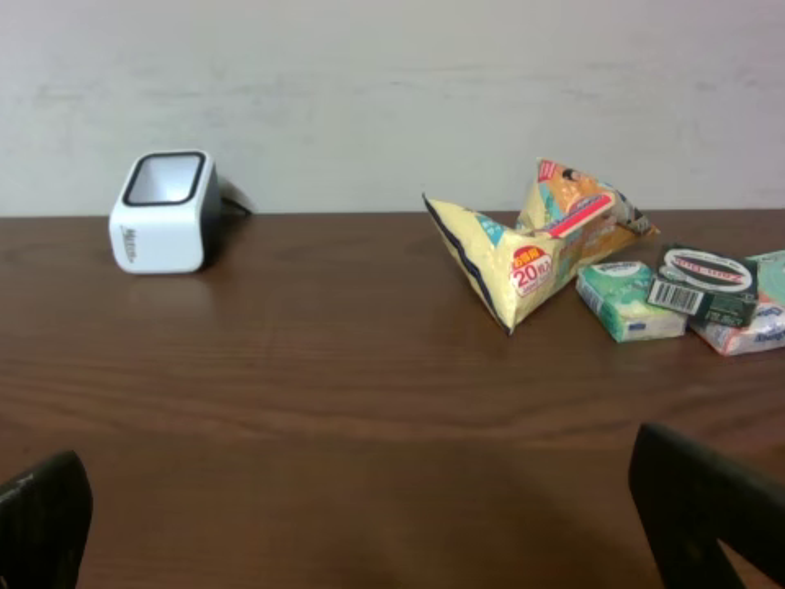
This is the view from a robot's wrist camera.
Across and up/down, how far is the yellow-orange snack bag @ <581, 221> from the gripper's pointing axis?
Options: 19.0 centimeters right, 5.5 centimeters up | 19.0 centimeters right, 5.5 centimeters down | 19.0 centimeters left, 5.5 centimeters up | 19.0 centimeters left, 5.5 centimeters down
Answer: 19.0 centimeters right, 5.5 centimeters down
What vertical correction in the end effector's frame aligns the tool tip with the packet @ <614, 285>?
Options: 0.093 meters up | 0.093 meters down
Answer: 0.093 meters down
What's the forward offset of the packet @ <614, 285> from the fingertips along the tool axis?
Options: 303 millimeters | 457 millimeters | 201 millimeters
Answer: 303 millimeters
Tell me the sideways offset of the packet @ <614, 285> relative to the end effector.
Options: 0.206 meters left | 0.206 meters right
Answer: 0.206 meters right
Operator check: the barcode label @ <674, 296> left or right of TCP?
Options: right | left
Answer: right
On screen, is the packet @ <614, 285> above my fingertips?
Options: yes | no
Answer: yes
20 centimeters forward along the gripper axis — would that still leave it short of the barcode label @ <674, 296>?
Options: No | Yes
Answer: Yes
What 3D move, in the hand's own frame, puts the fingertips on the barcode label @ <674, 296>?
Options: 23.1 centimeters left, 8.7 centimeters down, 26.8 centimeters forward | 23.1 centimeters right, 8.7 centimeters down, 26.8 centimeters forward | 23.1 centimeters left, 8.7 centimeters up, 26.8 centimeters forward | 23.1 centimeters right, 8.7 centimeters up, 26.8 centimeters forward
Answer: 23.1 centimeters right, 8.7 centimeters down, 26.8 centimeters forward
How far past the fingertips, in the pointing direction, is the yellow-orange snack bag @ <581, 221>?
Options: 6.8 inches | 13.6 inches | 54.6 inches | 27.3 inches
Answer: 13.6 inches
